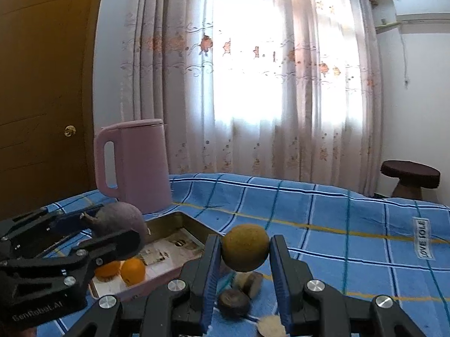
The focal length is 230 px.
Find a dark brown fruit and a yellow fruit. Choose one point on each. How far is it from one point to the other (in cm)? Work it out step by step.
Dark brown fruit: at (233, 303), depth ≈ 22.8 cm
Yellow fruit: at (245, 246), depth ≈ 11.5 cm
Gap in the image plane ≈ 10.2 cm
Depth gap = 22.8 − 11.5 = 11.3 cm
Straight-line distance = √(gap in the image plane² + depth gap²) = √(10.2² + 11.3²) = 15.2 cm
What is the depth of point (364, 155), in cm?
206.9
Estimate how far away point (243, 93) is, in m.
1.300
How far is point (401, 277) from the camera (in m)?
0.258
